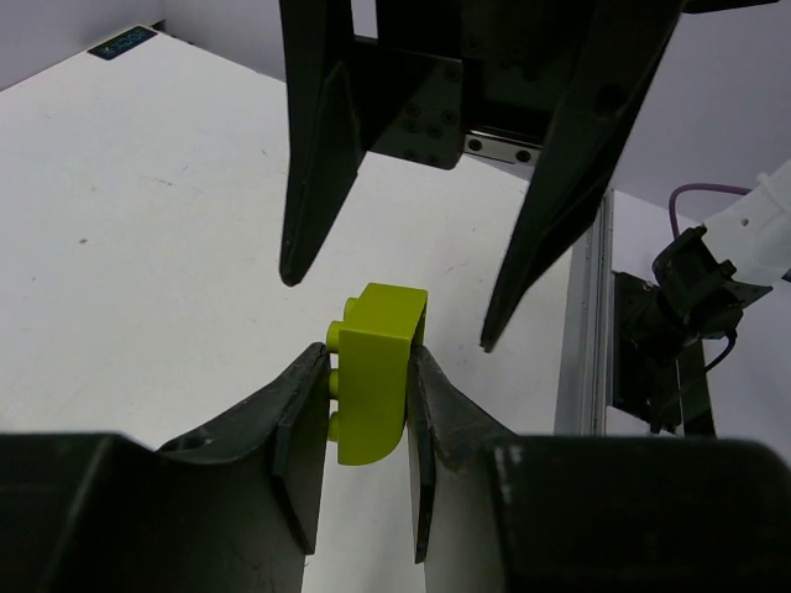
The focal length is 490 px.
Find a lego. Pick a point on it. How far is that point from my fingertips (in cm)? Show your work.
Where the fingertips would meet: pixel (368, 355), depth ≈ 14.9 cm
Lego: pixel (371, 371), depth ≈ 13.0 cm
Ahead = object depth − fingertip depth = 13.0 − 14.9 = -1.9 cm
Right of the fingertips ≈ 0.1 cm
Down from the fingertips ≈ 0.2 cm
Straight-line distance = √(ahead² + right² + down²) = √((-1.9)² + 0.1² + 0.2²) = 1.9 cm
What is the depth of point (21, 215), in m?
0.457
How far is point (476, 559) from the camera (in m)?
0.048
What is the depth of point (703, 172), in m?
0.681
